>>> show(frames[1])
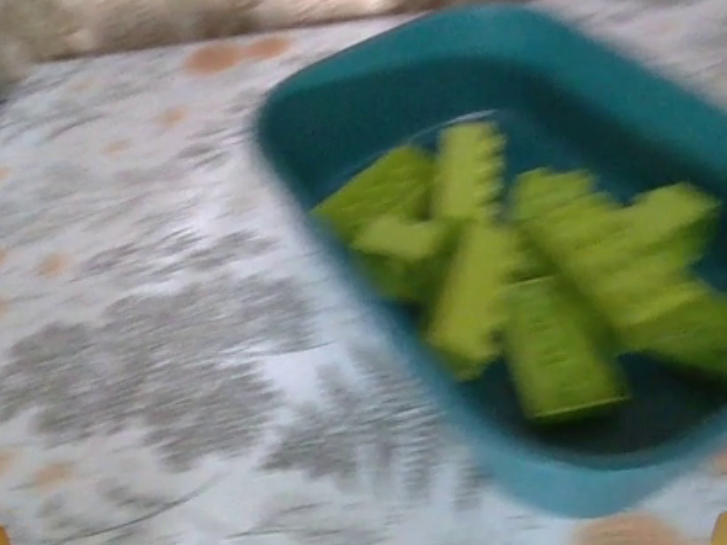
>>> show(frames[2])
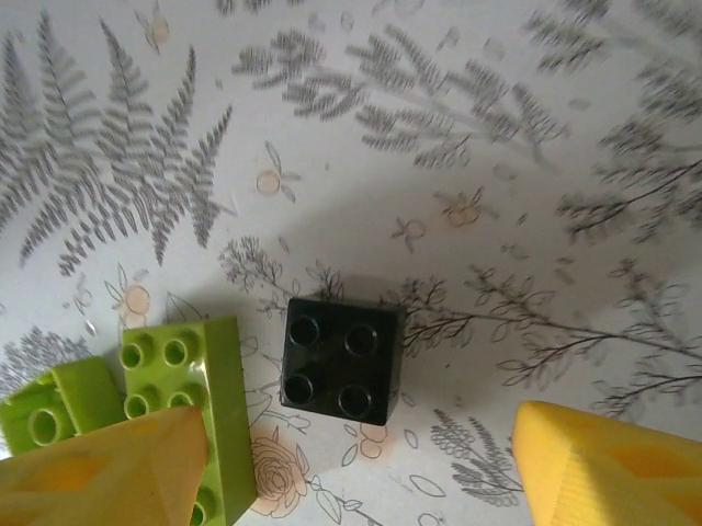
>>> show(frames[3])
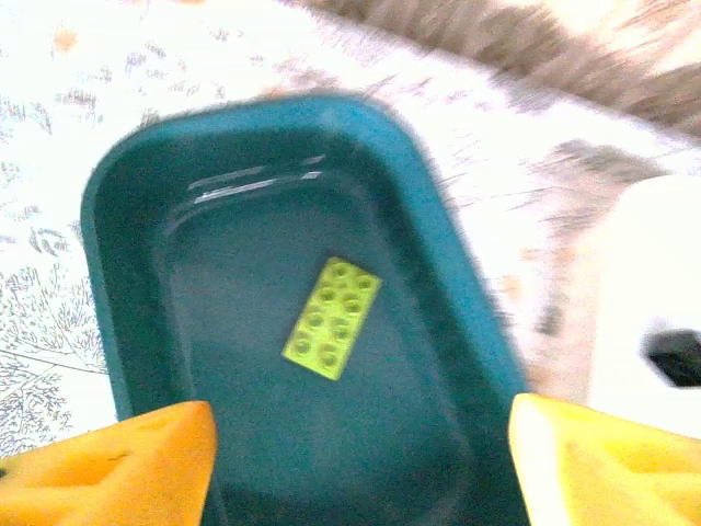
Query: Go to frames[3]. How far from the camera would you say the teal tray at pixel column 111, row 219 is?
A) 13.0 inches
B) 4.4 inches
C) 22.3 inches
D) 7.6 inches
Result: D)
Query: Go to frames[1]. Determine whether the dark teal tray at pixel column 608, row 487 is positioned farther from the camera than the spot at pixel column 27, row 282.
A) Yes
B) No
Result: B)
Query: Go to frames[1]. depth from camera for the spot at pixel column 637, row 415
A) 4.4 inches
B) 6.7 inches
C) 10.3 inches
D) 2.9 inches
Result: C)
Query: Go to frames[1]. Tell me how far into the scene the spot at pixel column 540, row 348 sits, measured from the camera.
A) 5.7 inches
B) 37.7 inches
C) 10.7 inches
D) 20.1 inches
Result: C)
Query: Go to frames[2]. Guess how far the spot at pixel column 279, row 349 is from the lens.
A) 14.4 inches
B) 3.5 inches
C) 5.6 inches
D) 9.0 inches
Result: C)
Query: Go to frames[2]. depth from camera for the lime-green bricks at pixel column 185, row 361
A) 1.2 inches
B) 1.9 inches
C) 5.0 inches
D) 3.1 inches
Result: C)
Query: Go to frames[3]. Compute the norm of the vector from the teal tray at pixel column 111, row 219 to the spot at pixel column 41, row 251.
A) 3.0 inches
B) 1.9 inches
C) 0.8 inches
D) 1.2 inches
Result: A)
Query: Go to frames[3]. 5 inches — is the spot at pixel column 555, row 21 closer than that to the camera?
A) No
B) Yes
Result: A)
